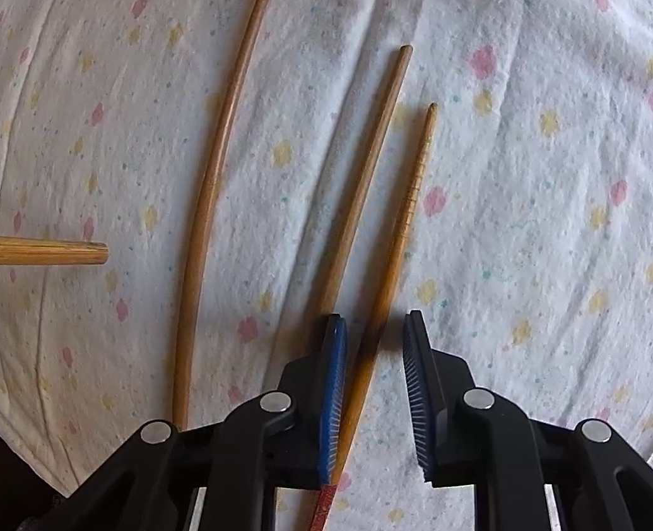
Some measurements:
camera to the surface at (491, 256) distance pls 119 millimeters.
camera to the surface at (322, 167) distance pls 124 millimeters.
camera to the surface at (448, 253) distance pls 122 millimeters.
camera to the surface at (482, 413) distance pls 71 millimeters.
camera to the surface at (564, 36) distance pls 98 millimeters.
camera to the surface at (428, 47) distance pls 110 millimeters.
